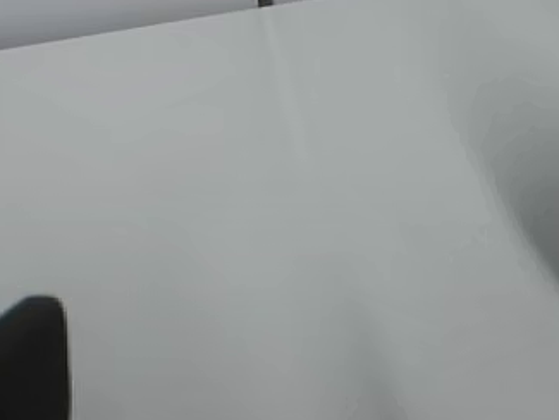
the depth at pixel 250,321, in millimeters?
286
is pixel 31,33 more distant from the lens than pixel 260,264
Answer yes or no.
Yes.
What's the camera depth reading for pixel 372,233, in millimeters?
312
Can you measure pixel 31,33 to pixel 250,321, in millimeters?
235
